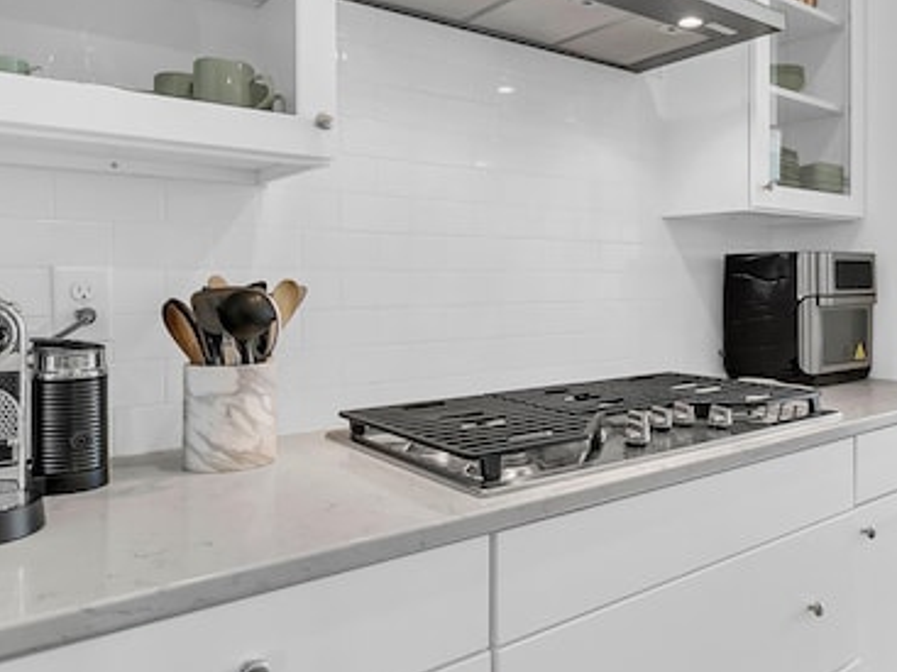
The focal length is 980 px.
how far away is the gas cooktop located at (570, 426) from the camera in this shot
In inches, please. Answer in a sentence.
The z-distance from the camera to the gas cooktop located at (570, 426) is 62.6 in.
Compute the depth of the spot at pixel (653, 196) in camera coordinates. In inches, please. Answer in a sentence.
In this image, the depth of the spot at pixel (653, 196) is roughly 95.5 in.
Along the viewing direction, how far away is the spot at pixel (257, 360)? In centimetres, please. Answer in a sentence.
Measured from the camera, the spot at pixel (257, 360) is 153.4 cm away.
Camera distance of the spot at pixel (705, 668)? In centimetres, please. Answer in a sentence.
The distance between the lens and the spot at pixel (705, 668) is 160.5 cm.
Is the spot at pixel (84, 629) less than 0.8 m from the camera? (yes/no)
No
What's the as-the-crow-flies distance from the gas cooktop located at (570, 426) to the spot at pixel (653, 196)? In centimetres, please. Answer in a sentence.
distance from the gas cooktop located at (570, 426) to the spot at pixel (653, 196) is roughly 97.0 cm
